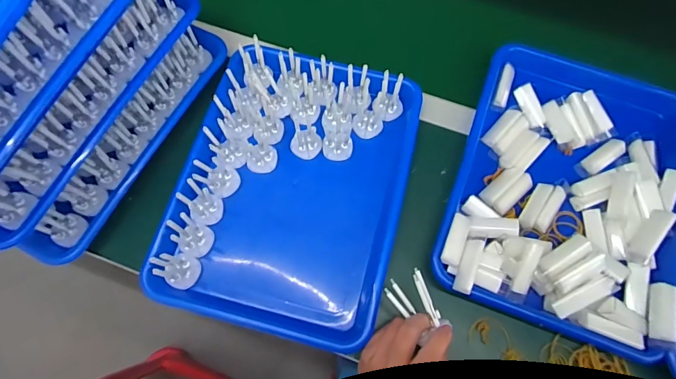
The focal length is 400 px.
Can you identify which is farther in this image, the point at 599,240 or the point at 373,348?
the point at 599,240

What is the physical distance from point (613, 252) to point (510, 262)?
0.120 meters

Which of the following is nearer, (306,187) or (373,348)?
(373,348)

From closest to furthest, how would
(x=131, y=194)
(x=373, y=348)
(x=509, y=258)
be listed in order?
(x=373, y=348) → (x=509, y=258) → (x=131, y=194)

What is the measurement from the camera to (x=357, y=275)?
0.440m

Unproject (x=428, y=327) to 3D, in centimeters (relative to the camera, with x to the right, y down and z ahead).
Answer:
(8.5, 13.0, 37.2)

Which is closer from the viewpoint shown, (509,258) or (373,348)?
(373,348)

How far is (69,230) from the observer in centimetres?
43.8

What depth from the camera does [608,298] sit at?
40.2 centimetres

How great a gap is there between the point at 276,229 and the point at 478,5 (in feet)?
1.446

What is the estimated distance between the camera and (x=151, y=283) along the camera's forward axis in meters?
0.413

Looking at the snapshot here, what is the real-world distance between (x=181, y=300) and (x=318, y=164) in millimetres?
214

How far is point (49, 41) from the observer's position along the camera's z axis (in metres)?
0.346

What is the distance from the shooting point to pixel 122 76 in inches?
17.00

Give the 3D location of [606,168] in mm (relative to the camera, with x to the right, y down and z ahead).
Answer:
(323, -26, 480)

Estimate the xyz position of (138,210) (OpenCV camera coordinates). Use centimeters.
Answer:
(-24.3, 2.6, 48.6)

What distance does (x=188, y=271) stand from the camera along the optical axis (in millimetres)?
426

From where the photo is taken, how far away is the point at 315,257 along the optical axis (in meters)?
0.457

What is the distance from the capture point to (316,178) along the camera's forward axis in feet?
1.588

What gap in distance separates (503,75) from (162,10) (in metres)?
0.421

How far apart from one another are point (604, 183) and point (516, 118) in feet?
0.403

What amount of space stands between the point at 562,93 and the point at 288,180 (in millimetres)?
354

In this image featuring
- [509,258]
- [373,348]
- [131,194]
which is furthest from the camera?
[131,194]
